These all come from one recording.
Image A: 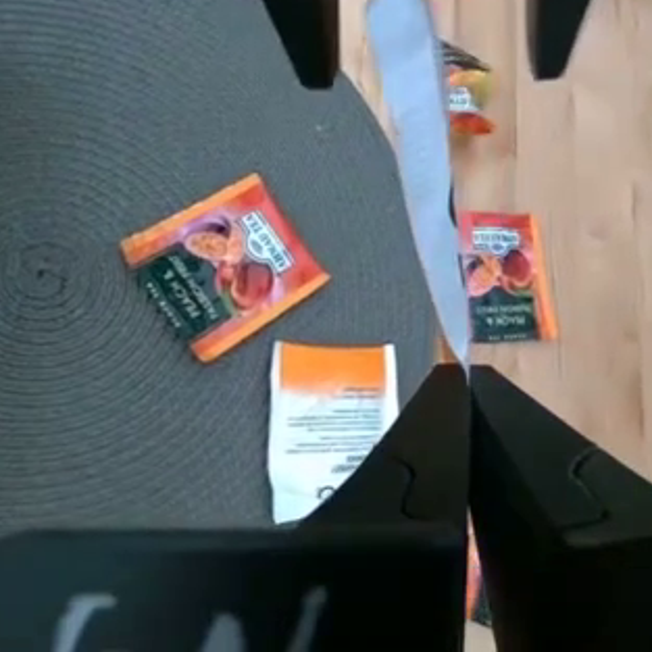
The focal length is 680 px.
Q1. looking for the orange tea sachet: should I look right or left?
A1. Left

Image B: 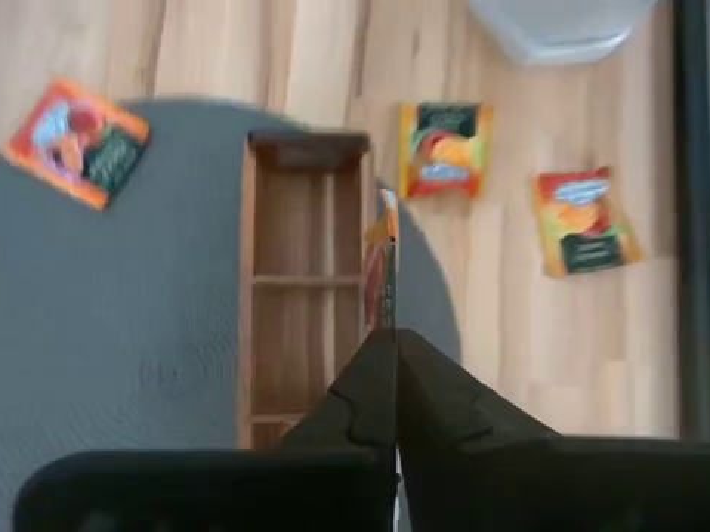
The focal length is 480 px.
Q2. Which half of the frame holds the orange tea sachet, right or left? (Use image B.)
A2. Right

